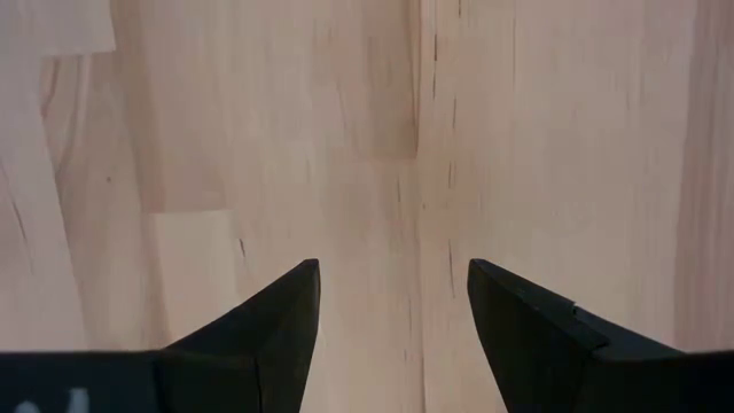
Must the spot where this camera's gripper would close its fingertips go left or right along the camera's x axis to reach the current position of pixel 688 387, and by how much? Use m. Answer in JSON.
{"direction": "right", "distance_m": 0.028}

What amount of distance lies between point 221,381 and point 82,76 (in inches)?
7.85

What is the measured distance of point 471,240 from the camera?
0.559 feet

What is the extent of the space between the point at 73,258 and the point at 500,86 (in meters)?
0.231

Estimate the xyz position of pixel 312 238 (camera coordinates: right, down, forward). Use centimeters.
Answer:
(-2.5, 1.4, 17.9)

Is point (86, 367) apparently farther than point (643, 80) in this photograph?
No

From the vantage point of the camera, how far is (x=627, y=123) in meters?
0.155

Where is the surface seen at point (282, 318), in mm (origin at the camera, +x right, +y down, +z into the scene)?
(-15, 20, 69)

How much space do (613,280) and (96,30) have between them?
0.266 meters

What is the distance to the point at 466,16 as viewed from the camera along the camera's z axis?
0.509 feet

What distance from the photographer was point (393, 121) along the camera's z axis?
0.544 ft

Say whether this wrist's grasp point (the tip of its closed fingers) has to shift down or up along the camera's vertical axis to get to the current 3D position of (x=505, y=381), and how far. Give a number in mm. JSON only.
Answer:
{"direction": "down", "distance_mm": 21}

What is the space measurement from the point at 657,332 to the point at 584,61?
0.126 metres

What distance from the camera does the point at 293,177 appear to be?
0.175 m

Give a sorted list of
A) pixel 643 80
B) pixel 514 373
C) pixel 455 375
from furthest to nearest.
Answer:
1. pixel 455 375
2. pixel 643 80
3. pixel 514 373

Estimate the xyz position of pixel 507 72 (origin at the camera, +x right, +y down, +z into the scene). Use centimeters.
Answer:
(6.1, -5.8, 15.7)

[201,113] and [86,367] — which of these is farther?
[201,113]

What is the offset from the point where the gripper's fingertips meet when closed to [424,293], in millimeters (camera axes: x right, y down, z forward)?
(18, 21, 68)

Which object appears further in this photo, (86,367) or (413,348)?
(413,348)

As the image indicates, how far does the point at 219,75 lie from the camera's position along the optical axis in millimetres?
171

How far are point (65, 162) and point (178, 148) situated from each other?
63 mm

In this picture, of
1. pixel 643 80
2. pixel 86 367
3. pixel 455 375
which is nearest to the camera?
pixel 86 367

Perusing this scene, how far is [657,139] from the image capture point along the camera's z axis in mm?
154

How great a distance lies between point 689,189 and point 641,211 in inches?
0.80

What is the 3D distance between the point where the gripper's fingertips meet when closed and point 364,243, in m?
0.068

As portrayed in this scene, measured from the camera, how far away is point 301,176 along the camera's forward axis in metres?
0.175

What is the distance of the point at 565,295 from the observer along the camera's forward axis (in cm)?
16.9
